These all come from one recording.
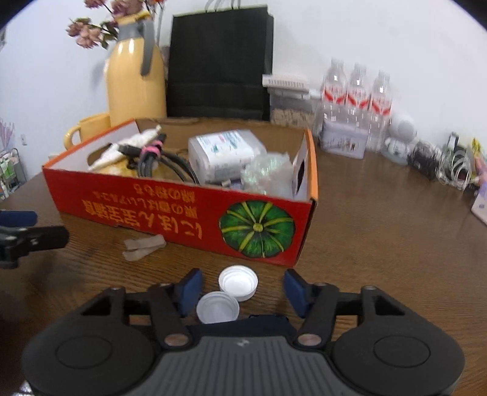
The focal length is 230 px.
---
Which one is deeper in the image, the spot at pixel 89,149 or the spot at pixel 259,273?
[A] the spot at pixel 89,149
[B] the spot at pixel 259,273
A
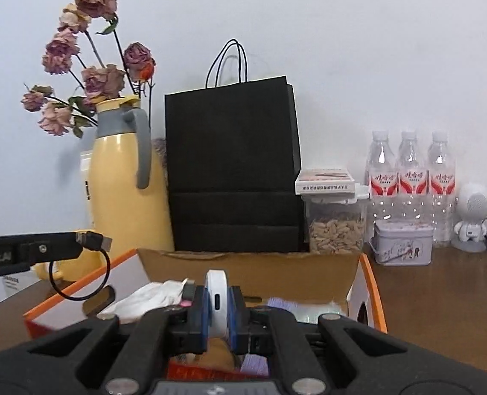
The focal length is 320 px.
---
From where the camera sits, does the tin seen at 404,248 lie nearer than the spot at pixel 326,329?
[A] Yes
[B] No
B
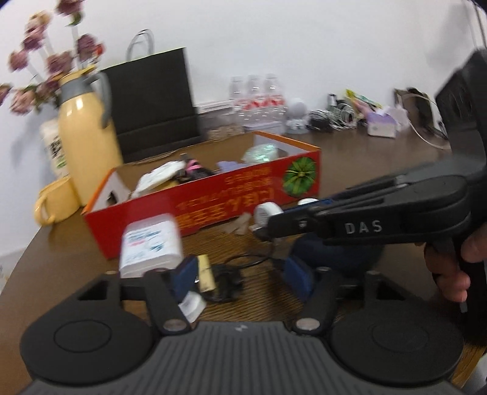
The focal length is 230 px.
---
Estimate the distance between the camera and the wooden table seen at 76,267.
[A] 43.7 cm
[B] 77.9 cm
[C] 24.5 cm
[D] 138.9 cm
C
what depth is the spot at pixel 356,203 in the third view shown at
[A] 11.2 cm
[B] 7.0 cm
A
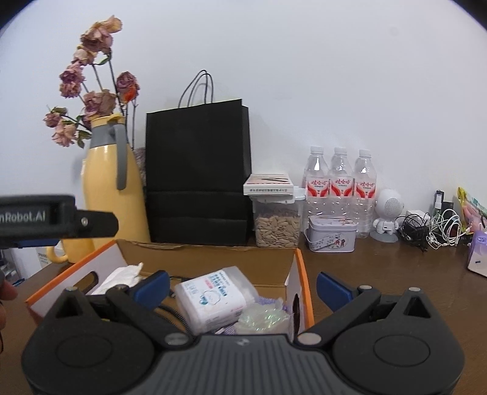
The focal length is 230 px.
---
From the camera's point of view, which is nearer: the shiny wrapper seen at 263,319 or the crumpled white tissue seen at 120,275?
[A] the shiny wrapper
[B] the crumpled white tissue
A
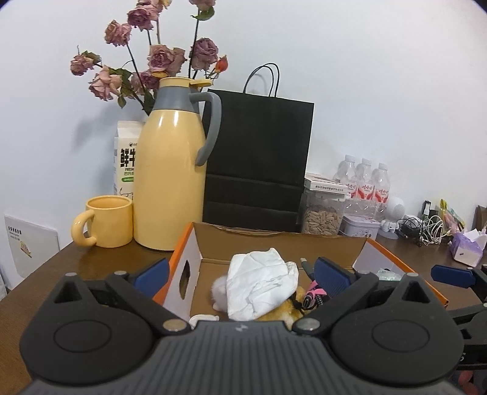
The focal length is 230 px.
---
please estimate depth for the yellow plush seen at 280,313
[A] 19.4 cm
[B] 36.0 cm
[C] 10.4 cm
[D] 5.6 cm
A
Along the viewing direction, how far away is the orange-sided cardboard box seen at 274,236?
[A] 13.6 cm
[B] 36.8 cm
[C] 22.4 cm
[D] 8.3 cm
B
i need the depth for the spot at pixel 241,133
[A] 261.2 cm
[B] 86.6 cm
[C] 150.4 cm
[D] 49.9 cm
D
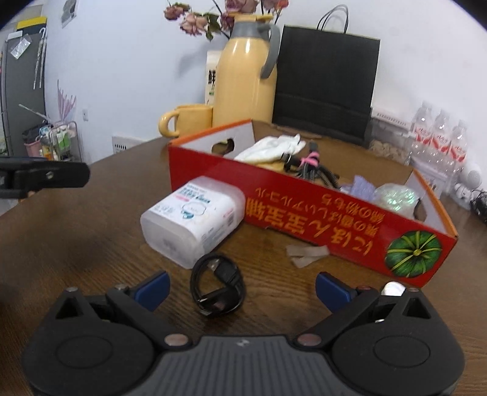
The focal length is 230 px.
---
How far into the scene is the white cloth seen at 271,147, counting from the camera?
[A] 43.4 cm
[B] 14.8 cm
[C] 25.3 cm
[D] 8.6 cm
C
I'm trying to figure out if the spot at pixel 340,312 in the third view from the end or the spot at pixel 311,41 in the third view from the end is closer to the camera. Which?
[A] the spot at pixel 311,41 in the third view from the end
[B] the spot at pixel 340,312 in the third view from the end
B
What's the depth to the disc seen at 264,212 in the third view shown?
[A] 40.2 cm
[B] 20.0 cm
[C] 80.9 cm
B
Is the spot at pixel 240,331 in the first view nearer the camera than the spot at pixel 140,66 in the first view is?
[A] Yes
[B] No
A
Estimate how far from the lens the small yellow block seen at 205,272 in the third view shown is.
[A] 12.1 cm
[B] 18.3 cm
B
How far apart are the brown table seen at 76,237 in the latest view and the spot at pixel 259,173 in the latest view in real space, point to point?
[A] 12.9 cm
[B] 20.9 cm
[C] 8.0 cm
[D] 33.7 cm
B
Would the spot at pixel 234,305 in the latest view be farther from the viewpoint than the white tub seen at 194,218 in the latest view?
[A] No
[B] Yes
A
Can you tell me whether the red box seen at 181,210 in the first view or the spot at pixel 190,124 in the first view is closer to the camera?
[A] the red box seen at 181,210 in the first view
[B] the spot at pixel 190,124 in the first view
A
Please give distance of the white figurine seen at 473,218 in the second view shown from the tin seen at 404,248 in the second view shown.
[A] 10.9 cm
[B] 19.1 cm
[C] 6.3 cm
B
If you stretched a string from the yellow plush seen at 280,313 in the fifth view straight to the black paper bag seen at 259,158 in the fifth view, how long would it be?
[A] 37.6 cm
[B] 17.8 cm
A
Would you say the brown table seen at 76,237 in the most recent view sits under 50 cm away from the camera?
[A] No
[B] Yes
B
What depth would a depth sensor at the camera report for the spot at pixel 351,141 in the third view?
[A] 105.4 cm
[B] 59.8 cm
B
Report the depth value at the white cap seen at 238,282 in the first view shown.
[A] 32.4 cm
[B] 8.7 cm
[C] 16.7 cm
C
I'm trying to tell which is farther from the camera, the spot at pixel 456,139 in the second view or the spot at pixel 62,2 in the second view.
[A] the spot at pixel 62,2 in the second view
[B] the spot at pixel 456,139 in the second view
A
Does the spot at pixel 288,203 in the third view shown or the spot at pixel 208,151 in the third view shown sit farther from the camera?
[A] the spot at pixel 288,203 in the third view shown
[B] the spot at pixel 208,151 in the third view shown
B
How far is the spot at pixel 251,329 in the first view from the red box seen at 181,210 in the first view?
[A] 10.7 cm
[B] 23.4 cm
A
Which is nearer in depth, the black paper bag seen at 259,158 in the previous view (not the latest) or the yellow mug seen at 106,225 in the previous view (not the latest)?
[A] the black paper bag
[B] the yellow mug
B
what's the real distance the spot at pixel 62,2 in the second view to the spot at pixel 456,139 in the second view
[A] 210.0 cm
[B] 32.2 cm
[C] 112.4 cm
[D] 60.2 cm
C
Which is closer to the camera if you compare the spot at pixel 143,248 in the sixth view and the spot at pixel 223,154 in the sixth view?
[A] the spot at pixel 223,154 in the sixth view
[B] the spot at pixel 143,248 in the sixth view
B
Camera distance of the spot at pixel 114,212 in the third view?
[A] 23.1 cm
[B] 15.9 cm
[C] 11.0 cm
A
